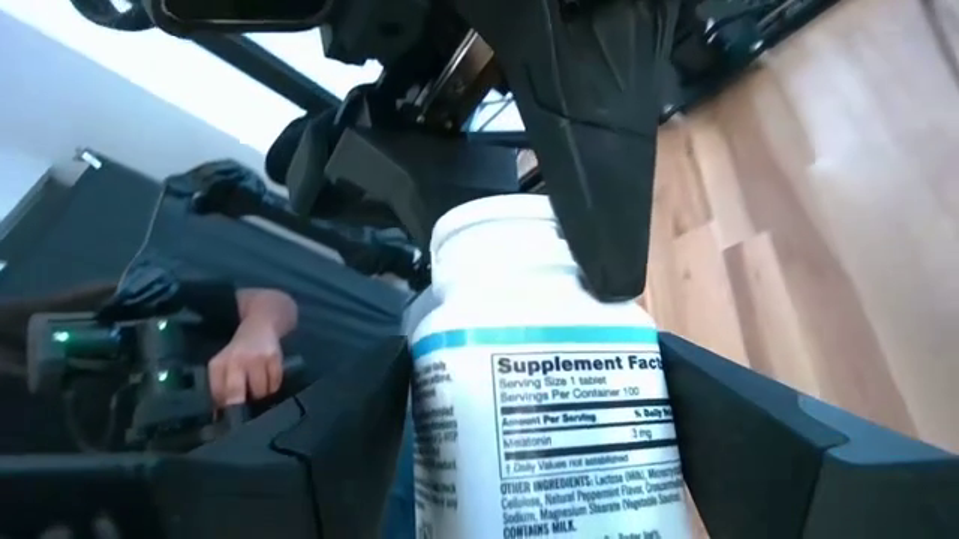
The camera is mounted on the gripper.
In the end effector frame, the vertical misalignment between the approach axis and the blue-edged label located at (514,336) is 16 mm up.
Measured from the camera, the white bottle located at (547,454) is 78 mm away.
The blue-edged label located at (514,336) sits 84 mm from the camera.
